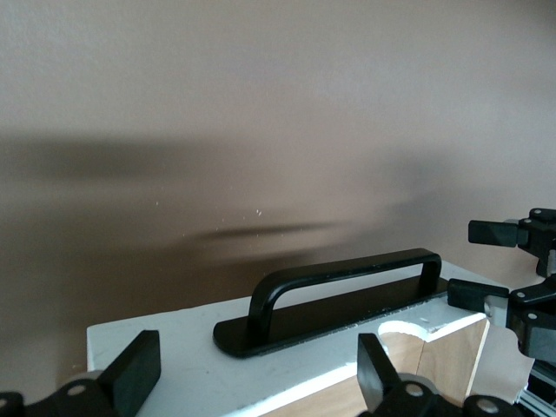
depth offset the handle at x=346, y=268 relative to the panel at x=174, y=364: 6 cm
depth of the surface at x=540, y=309: 27 cm
the surface at x=298, y=177 observed depth: 36 cm
the surface at x=307, y=394 z-depth: 18 cm
Distance (the handle at x=346, y=268, the surface at x=298, y=177): 14 cm
measured depth of the surface at x=364, y=58: 36 cm
the surface at x=444, y=142 depth from viewpoint: 49 cm
